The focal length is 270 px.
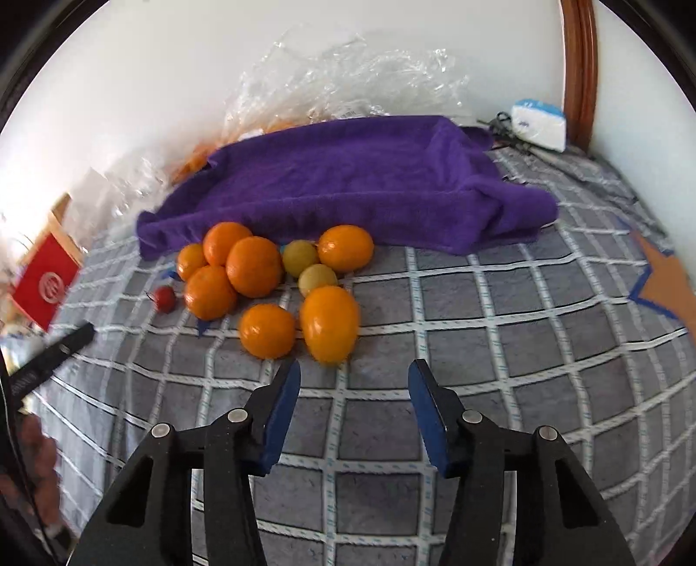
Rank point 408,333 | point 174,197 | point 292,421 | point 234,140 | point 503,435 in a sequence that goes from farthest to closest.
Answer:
point 234,140 > point 174,197 > point 408,333 > point 292,421 > point 503,435

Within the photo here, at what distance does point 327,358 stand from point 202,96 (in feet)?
1.93

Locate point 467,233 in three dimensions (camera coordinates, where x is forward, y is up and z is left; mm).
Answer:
(162, 41, -75)

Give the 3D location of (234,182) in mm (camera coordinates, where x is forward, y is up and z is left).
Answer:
(304, 149, 156)

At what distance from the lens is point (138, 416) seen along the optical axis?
12.6 centimetres

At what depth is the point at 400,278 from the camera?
169mm

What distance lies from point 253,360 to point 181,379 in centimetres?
5.8

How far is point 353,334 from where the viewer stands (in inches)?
5.24

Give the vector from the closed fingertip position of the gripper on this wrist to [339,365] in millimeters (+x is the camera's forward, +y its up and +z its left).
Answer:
(10, 0, 8)

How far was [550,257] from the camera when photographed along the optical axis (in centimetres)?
15.3

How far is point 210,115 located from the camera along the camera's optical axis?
16.09 inches

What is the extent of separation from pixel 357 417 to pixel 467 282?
0.10 meters

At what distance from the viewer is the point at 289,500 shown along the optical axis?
0.10m

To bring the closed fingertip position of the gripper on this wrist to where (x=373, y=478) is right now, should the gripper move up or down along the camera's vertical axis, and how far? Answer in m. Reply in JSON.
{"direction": "down", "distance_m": 0.043}

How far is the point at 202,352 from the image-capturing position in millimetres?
155

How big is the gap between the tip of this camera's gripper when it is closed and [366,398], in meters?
0.01

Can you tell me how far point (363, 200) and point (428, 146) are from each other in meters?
0.17

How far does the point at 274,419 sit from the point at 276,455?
1.2cm

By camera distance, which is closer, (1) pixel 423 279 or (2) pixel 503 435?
(2) pixel 503 435

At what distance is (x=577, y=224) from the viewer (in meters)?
0.17

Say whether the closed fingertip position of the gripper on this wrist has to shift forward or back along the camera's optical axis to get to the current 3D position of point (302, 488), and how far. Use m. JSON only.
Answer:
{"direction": "back", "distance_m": 0.030}

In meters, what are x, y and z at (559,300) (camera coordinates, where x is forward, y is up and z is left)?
(0.132, -0.003, -0.129)

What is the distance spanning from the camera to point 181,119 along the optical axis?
0.41m

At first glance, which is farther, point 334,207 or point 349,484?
point 334,207

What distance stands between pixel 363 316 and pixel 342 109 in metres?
0.34

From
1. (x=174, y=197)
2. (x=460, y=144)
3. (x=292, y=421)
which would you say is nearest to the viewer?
(x=292, y=421)

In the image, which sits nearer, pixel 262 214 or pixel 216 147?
pixel 262 214
